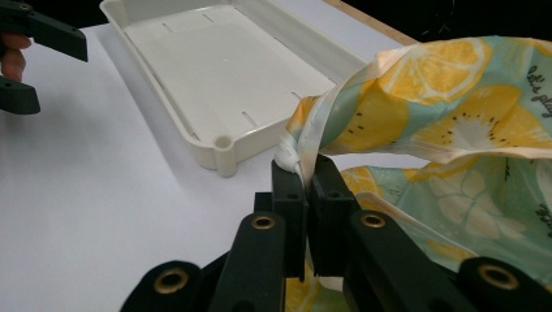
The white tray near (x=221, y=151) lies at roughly 22 centimeters from the camera.
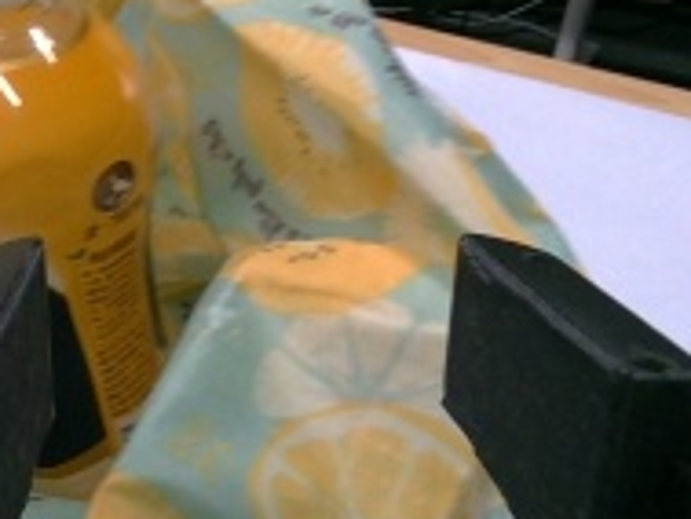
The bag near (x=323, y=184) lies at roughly 18 centimeters from the camera.
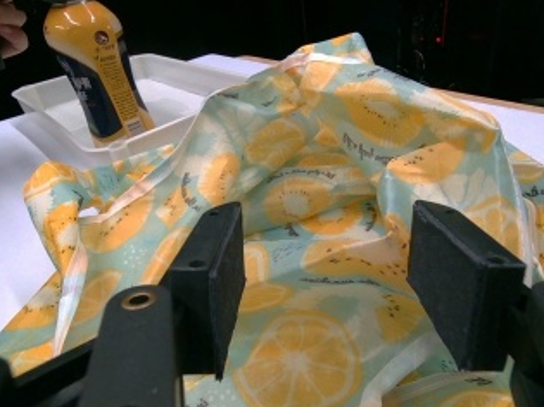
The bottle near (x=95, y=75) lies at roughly 34 centimeters from the camera.
